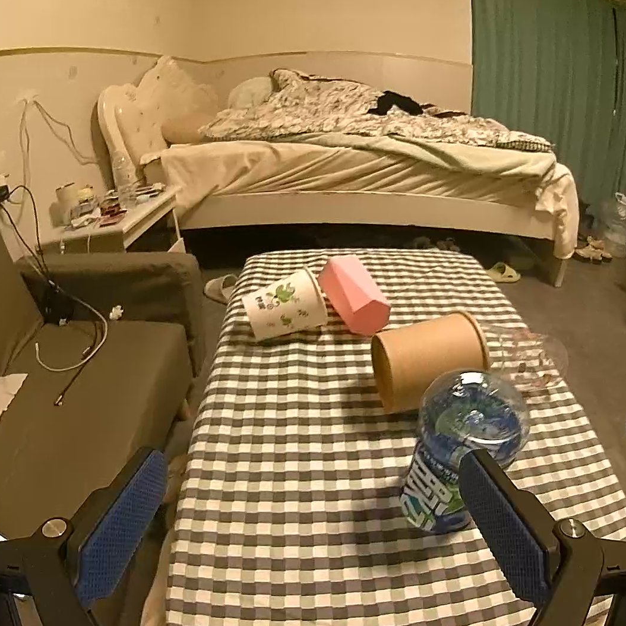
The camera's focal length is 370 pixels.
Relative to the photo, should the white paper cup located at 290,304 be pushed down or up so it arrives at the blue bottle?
down
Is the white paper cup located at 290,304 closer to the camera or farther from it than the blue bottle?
farther
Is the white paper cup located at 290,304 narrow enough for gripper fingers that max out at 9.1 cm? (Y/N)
Y
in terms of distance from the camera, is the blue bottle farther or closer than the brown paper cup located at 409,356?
closer
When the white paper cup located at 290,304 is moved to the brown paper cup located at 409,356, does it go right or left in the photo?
right
